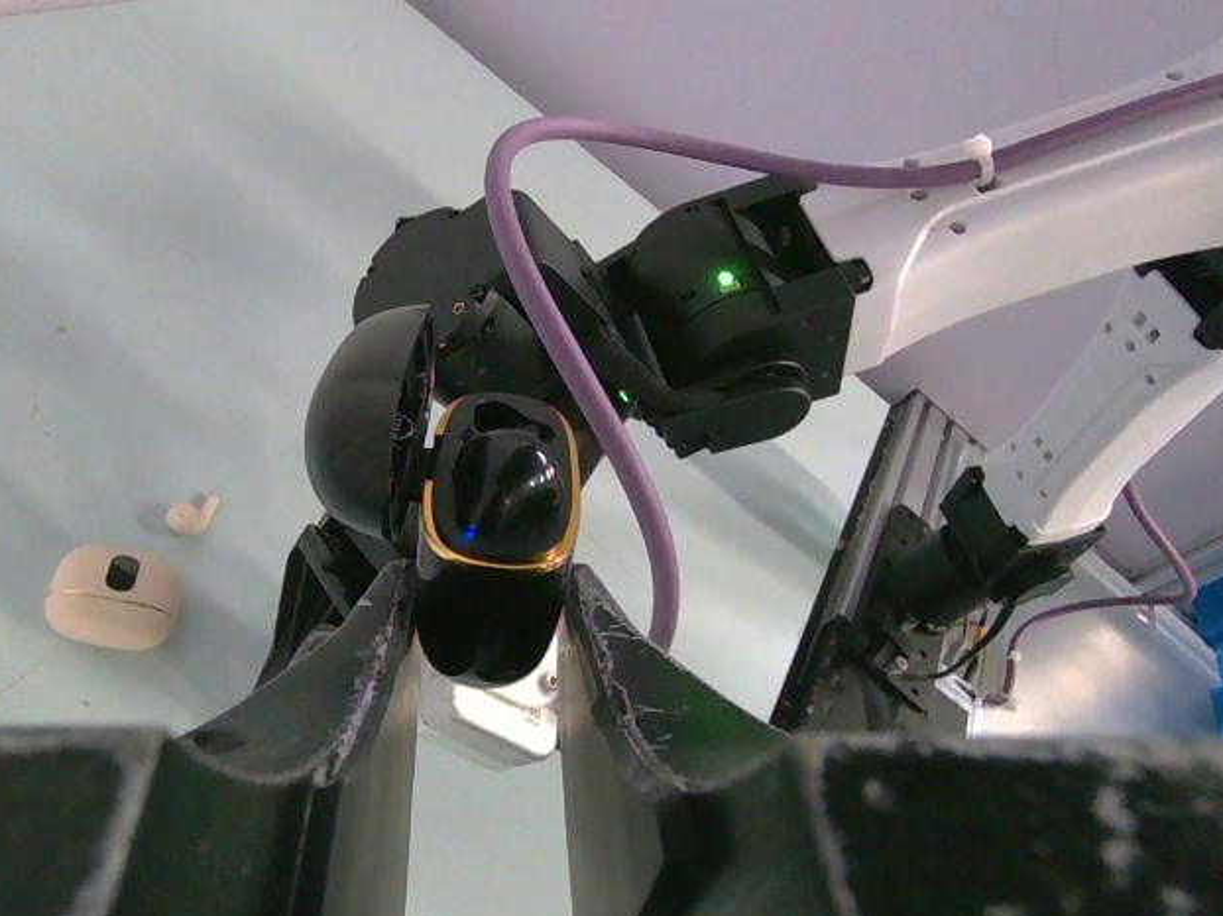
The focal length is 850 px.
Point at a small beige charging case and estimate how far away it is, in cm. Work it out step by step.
Position in the image: (115, 590)
Edges: (105, 648), (122, 549)
Size in the image = √((122 − 105)² + (648 − 549)²) = 100 px
Real size ≈ 4.3 cm
Depth = focal length × real size / size in the image = 850 × 4.3 / 100 = 36.5 cm
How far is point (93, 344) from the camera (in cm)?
46.3
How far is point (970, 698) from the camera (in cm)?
62.4
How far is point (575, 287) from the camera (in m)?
0.277
